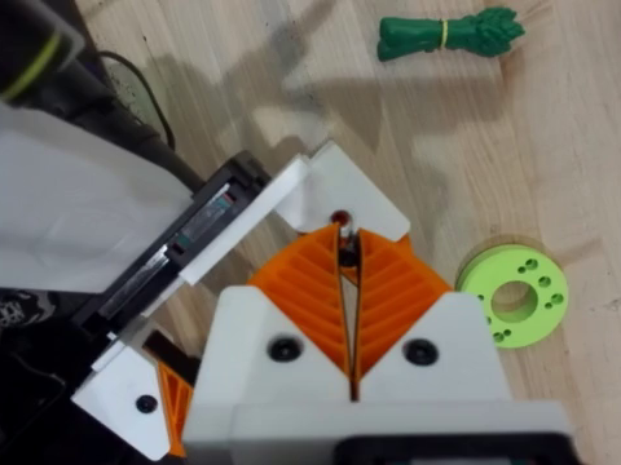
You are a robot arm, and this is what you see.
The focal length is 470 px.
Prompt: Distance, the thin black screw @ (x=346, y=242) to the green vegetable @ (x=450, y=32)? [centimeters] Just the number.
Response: 21.2

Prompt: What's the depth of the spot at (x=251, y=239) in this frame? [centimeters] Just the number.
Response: 40.5

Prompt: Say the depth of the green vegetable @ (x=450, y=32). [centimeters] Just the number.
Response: 31.9

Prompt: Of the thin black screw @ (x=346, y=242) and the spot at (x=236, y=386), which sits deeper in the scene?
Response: thin black screw @ (x=346, y=242)

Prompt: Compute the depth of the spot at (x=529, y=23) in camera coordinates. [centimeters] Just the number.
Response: 33.7

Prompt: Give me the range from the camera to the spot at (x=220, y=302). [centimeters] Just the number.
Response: 15.6

